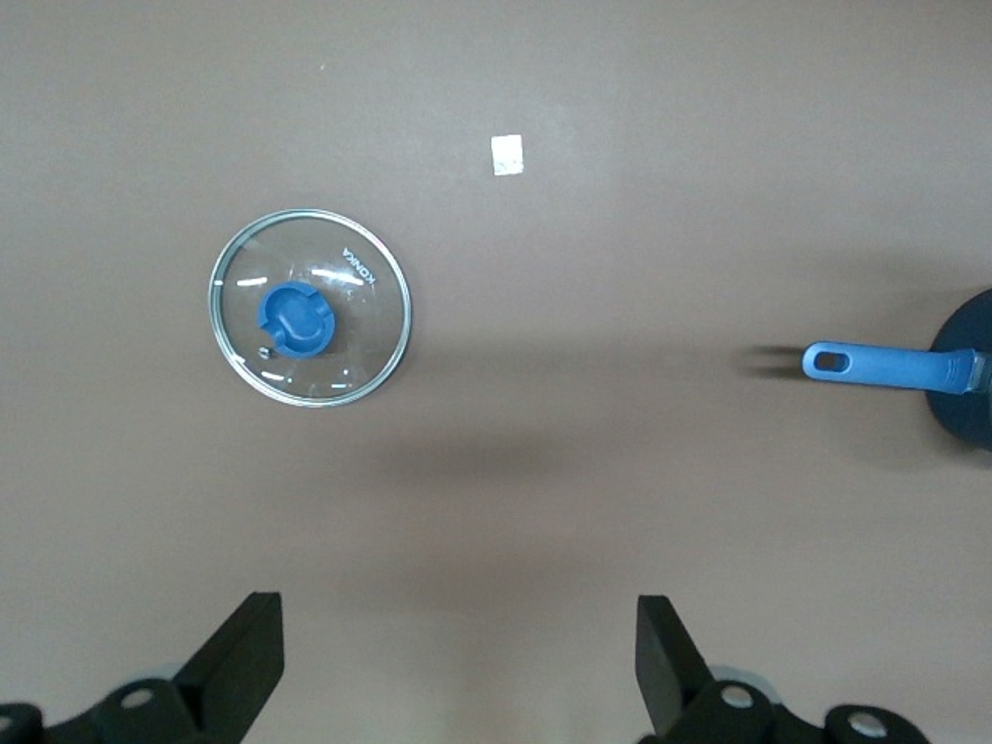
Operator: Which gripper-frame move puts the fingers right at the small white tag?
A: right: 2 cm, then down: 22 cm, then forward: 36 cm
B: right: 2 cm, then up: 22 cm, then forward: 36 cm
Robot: B
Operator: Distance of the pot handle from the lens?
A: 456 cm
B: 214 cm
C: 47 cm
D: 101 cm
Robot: C
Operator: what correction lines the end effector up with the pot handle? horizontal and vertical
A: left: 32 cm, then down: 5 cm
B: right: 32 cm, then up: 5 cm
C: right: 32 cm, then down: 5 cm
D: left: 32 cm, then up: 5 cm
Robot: B
